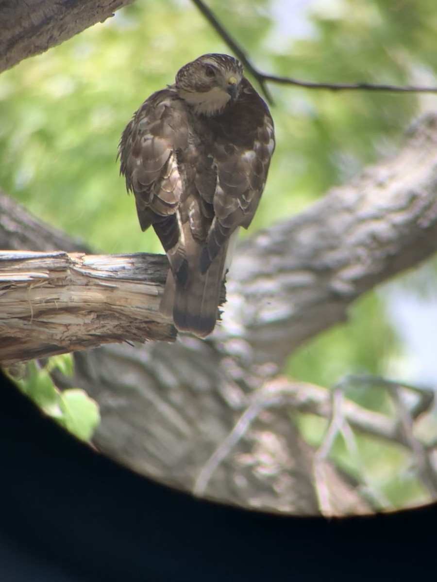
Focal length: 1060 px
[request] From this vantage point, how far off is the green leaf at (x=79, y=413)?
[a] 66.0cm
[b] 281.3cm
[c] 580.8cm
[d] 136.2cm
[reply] [d] 136.2cm
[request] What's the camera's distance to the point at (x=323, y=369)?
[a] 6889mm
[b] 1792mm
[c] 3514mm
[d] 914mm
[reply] [b] 1792mm
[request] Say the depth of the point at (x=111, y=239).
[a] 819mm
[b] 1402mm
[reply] [b] 1402mm
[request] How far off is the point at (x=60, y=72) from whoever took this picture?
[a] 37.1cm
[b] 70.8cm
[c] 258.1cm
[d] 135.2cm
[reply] [d] 135.2cm
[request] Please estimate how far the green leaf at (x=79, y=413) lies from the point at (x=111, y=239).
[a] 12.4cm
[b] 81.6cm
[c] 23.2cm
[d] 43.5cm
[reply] [c] 23.2cm
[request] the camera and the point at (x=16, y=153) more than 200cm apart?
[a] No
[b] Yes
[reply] [a] No
